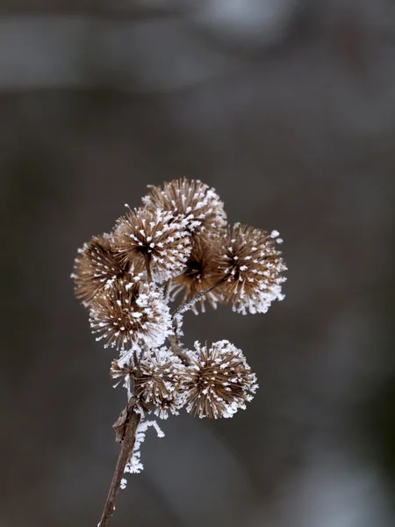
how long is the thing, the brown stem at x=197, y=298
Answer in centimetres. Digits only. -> 1.8
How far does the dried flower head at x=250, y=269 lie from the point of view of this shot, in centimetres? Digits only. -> 20.0
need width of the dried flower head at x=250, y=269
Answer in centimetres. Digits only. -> 2.5
